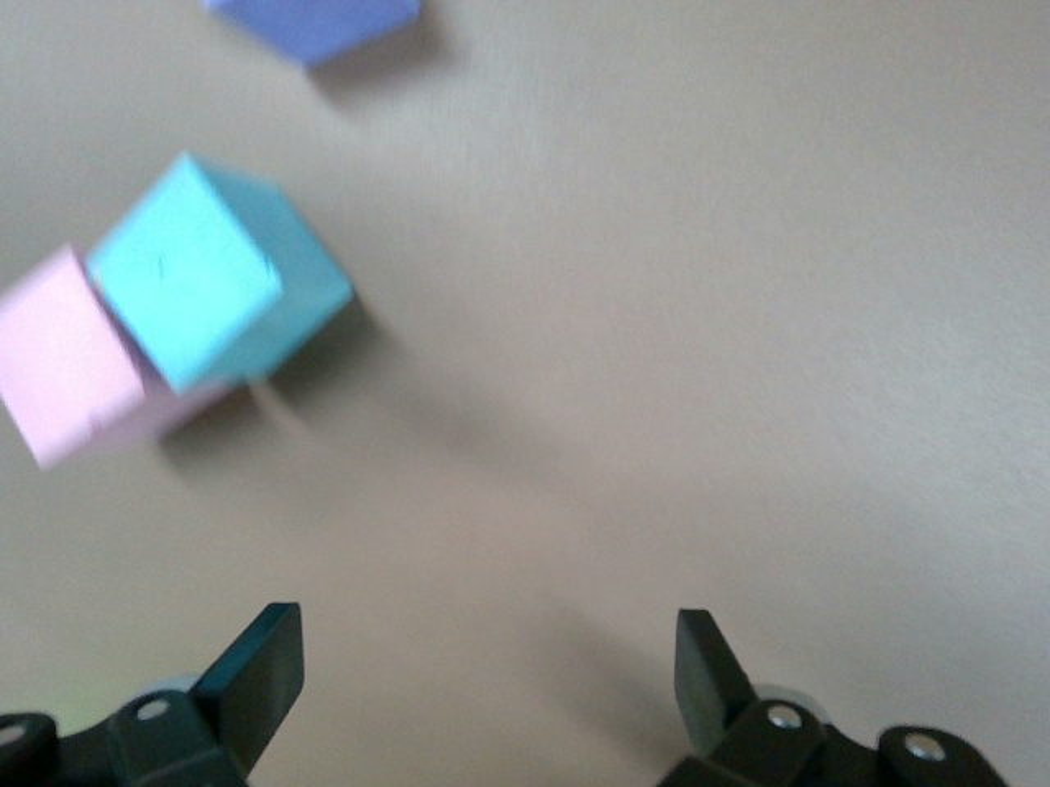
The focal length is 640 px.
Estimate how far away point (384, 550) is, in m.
0.297
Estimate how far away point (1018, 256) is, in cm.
23.5
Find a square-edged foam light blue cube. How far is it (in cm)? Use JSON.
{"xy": [214, 271], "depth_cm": 22.8}
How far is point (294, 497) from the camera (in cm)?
30.1
